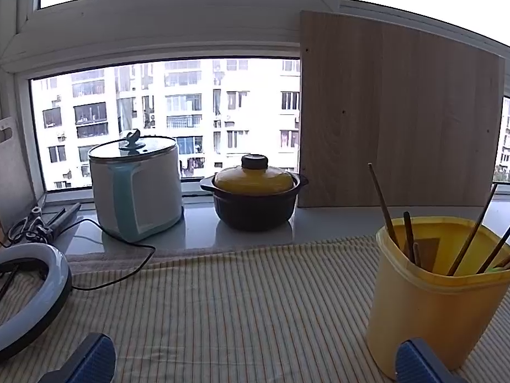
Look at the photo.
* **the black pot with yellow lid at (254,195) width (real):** 16 cm.
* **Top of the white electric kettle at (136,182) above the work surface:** 15 cm.
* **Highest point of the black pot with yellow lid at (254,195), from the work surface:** 10 cm.
